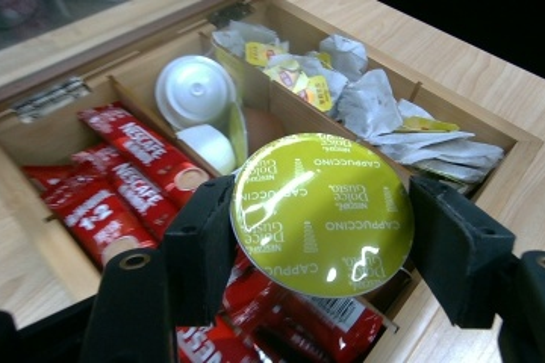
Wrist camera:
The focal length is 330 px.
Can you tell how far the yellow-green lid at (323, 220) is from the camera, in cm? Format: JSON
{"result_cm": 8.0}
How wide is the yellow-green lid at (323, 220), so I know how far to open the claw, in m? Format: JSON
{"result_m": 0.046}
